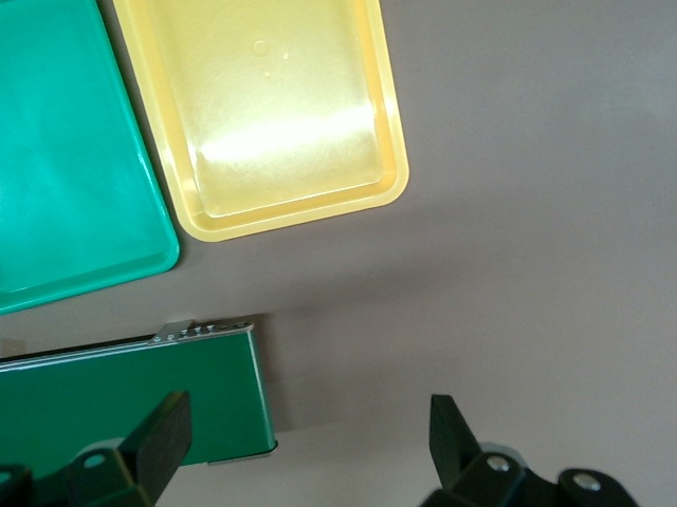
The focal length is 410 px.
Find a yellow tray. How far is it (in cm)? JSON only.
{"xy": [269, 94], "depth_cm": 46.1}
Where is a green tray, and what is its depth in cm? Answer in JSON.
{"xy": [86, 224], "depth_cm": 47.6}
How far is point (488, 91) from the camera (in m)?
0.474
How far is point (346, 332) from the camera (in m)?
0.522
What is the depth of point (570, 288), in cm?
53.0
